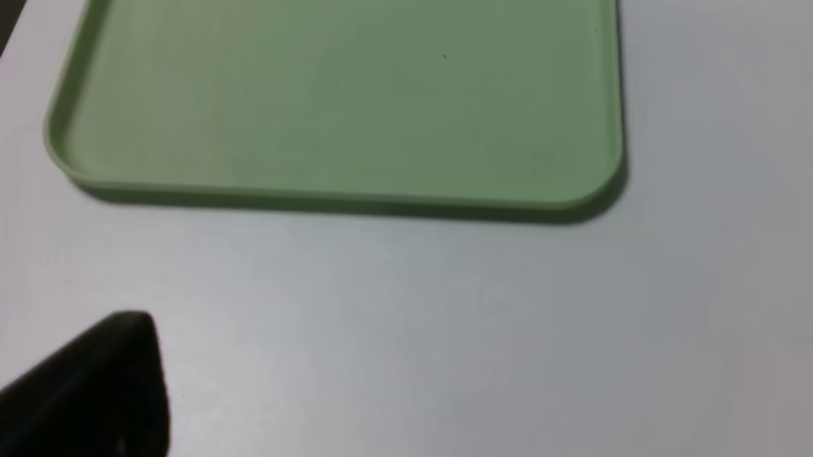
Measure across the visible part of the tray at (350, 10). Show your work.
Physical span: about 26.8 cm
Edge pixels: (87, 4), (614, 4)
Span in the image = 614 - 87 = 527 px
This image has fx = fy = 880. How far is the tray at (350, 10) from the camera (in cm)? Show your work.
Depth = focal length * physical span / span in the image = 880 * 26.8 / 527 = 44.8 cm
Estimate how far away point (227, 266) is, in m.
0.385
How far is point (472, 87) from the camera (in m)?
0.433
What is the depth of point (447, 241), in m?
0.392
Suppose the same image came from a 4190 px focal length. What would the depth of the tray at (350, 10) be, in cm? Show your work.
Depth = focal length * physical span / span in the image = 4190 * 26.8 / 527 = 213.1 cm
